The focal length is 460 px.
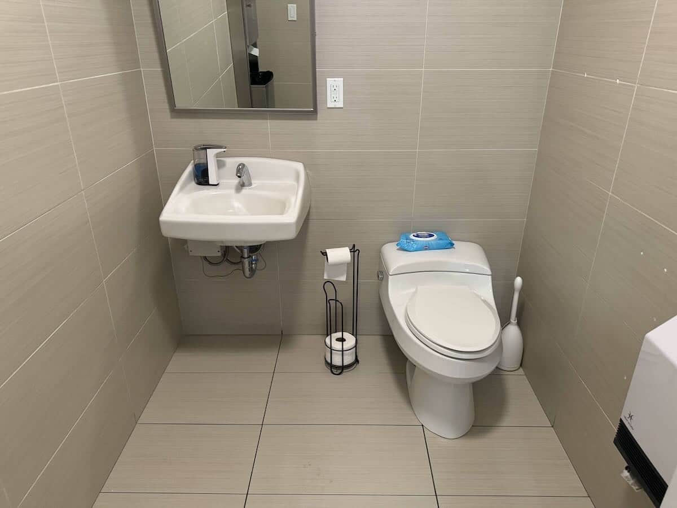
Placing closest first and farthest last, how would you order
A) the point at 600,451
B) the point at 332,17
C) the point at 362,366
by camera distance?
the point at 600,451 → the point at 332,17 → the point at 362,366

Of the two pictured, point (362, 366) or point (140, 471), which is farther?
point (362, 366)

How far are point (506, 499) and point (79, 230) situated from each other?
157cm

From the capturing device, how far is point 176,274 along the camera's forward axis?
2121mm

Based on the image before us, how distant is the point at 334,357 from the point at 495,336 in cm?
75

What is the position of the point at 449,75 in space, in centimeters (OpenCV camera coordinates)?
(42, -68, 174)

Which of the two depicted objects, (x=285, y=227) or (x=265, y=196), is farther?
(x=265, y=196)

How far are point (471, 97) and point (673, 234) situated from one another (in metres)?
0.92

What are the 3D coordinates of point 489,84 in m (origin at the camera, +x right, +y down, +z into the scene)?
(0.58, -0.65, 1.75)

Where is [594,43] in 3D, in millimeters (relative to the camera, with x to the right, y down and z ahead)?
(809, -663, 1439)

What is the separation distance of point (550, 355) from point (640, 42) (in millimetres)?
1107

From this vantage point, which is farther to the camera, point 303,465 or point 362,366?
point 362,366

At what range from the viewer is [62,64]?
4.16ft

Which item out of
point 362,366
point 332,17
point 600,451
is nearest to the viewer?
point 600,451

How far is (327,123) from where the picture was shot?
1.82m

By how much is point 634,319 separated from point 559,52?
39.3 inches

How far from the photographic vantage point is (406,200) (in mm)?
1961

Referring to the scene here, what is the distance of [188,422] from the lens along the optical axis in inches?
69.8

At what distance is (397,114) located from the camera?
1.80m

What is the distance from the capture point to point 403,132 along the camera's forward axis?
1.83 m

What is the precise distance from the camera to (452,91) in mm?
1765

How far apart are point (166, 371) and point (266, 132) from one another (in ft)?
3.75

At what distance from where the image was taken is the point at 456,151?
1864 millimetres
